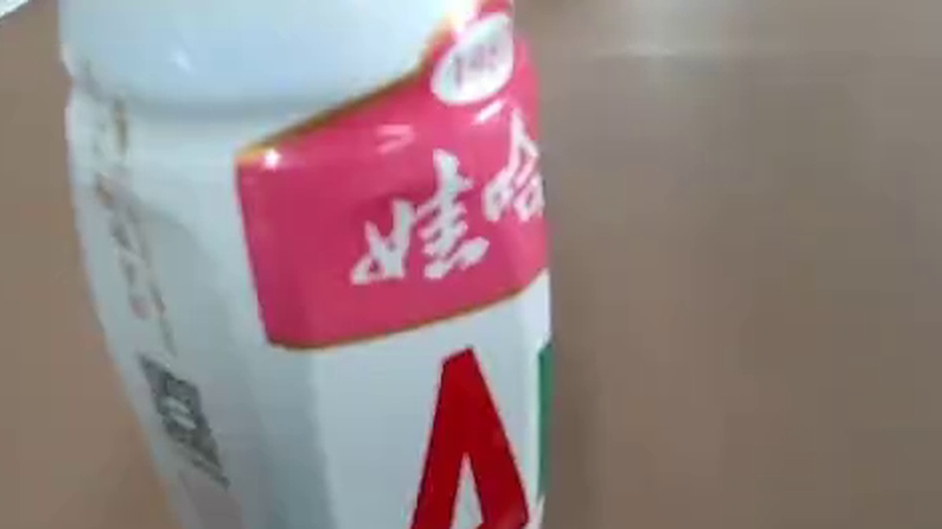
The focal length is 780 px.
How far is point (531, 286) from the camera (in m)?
0.08
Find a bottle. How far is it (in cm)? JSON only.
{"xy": [302, 120], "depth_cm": 6.3}
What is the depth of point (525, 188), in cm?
7.5
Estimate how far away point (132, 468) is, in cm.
24.7
